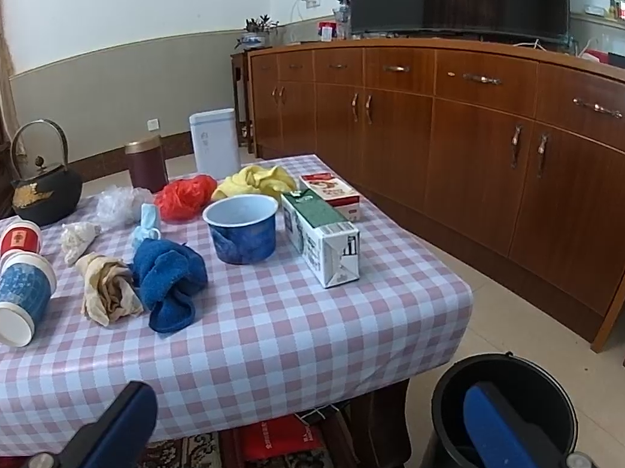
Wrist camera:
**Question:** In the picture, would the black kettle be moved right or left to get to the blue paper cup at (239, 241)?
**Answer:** right

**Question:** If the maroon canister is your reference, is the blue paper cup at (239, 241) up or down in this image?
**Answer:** down

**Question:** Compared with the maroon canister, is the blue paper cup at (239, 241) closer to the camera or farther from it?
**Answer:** closer

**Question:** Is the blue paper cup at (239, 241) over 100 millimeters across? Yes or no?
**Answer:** no

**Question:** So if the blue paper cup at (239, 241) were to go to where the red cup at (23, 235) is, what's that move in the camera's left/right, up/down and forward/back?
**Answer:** 313 millimeters to the left, 20 millimeters up, 16 millimeters forward

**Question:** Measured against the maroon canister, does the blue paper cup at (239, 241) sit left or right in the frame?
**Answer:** right

